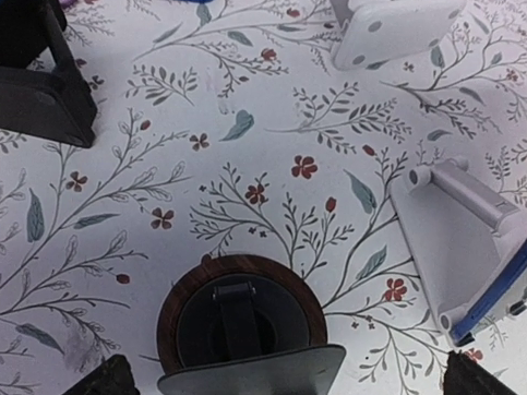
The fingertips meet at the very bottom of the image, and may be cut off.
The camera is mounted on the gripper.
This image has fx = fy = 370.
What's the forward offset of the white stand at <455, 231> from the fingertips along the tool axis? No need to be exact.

Around 0.14 m.

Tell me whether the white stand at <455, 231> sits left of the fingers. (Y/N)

N.

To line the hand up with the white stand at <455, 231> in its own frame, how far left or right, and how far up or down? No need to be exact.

Right 0.11 m; down 0.04 m.

